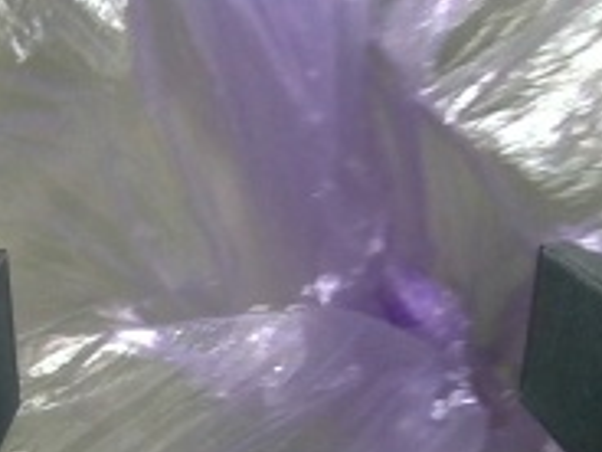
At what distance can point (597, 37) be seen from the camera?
120 millimetres

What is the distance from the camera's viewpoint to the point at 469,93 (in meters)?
0.126

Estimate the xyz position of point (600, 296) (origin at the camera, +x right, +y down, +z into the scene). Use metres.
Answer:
(0.034, 0.008, 0.086)

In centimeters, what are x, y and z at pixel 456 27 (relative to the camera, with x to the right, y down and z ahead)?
(2.6, -3.3, 12.4)

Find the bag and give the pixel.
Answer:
(253,135)

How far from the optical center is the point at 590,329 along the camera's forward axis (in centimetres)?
8.8

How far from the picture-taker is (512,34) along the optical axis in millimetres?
123

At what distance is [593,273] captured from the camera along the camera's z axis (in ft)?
0.294

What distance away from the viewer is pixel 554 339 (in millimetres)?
95

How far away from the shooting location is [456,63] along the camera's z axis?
0.126 m

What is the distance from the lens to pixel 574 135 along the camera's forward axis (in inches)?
4.81
